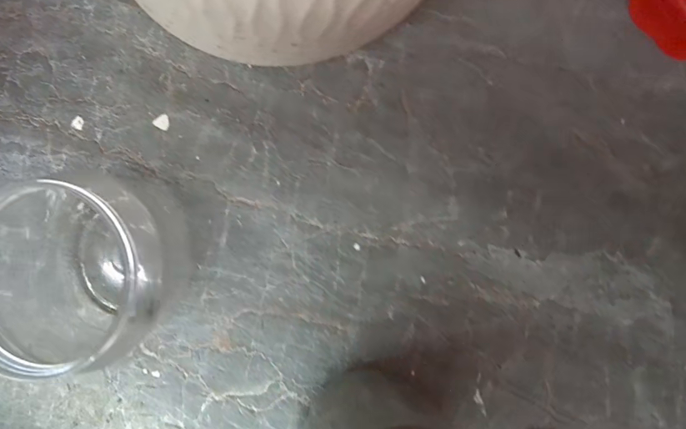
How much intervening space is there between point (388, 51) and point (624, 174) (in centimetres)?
14.0

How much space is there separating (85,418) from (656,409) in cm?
29.9

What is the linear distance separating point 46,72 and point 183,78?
0.264ft

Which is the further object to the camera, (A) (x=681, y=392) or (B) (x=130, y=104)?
(A) (x=681, y=392)

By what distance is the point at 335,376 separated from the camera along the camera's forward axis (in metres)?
0.313

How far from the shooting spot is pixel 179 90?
0.303 meters

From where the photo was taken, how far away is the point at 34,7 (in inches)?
11.46

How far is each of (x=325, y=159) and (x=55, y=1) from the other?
0.179 meters

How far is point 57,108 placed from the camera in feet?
0.960

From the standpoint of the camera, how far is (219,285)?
30.5cm

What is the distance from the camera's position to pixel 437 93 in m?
0.323

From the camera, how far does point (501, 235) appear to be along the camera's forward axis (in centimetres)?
32.7

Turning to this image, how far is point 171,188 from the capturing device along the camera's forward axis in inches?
11.88

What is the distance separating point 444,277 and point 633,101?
0.138 meters

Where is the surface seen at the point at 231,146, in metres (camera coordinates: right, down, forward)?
(-0.064, -0.036, 0.307)

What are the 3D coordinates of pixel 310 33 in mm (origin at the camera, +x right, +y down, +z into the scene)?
(-16, -75, 242)

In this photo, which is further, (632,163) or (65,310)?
(632,163)

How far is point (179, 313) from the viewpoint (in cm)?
30.2

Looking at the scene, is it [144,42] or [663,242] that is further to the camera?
[663,242]

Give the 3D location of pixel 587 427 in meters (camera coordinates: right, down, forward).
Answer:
(0.121, 0.100, 0.331)

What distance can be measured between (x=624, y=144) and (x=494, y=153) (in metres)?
0.070
